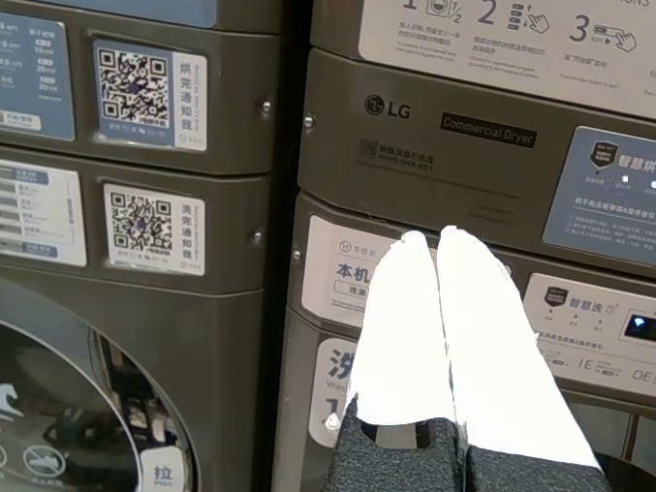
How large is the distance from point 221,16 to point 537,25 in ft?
0.83

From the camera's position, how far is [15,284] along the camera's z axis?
27.26 inches

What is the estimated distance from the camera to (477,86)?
485 millimetres

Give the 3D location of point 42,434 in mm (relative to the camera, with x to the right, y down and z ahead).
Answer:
(-356, 236, 812)

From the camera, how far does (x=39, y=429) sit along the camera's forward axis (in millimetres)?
809

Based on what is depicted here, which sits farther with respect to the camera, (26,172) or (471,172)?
(26,172)

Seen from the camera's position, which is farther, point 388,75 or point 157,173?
point 157,173

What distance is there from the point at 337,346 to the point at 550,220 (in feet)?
0.81

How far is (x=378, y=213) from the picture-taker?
22.03 inches

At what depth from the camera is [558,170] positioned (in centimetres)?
49.4

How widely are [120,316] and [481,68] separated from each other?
45.2 centimetres

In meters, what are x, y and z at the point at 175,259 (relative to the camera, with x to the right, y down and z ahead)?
(-0.152, 0.013, 0.654)

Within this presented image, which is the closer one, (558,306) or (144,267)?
(558,306)

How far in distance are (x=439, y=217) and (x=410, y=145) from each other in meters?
0.07

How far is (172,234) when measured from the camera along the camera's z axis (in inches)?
25.19

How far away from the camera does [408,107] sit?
0.51 meters

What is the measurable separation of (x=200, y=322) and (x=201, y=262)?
75mm

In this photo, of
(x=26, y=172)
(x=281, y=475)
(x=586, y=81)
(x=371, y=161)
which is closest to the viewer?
(x=586, y=81)

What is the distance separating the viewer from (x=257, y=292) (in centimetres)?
68.7

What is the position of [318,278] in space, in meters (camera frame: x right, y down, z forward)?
(-0.009, 0.031, 0.614)

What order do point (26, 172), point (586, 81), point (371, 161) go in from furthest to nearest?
1. point (26, 172)
2. point (371, 161)
3. point (586, 81)

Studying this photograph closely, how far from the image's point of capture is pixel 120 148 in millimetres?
600

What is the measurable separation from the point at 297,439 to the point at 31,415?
338 millimetres
